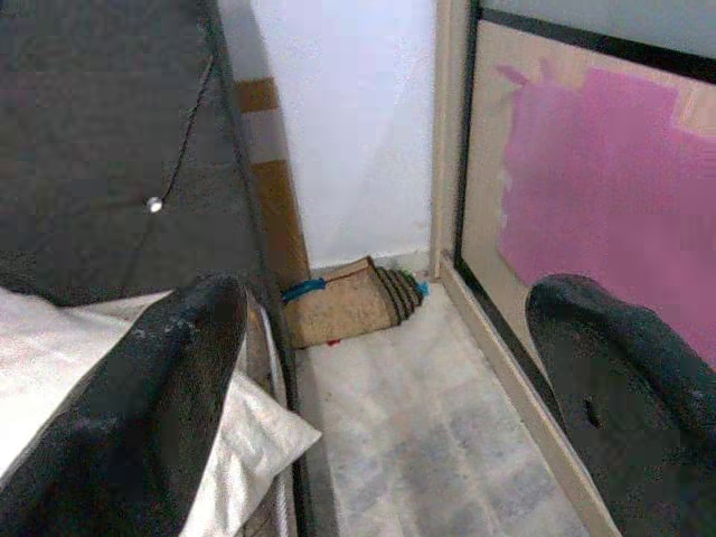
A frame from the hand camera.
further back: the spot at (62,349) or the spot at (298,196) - the spot at (298,196)
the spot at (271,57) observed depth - 959 millimeters
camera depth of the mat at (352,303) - 1150 millimeters
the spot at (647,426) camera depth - 64 millimeters
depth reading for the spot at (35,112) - 575 millimeters
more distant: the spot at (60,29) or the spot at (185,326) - the spot at (60,29)
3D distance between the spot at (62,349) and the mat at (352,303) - 734 millimeters
